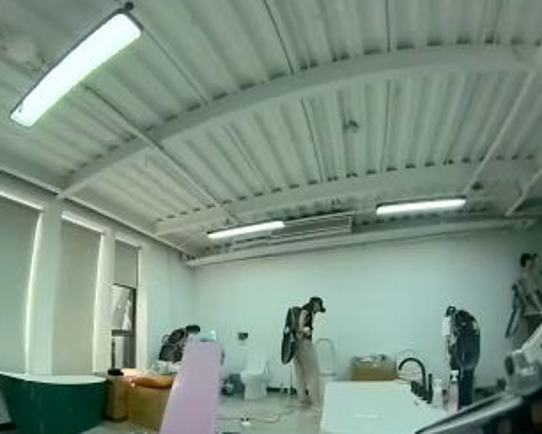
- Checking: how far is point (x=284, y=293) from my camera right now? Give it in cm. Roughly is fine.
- About 486 cm.
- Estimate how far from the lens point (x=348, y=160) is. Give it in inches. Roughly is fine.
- About 132 in.
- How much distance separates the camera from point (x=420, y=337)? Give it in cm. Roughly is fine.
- About 413 cm.
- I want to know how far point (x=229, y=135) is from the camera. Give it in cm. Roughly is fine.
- About 276 cm.
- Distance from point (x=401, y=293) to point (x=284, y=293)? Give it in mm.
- About 2023 mm.
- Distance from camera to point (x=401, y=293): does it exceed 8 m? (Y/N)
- N.
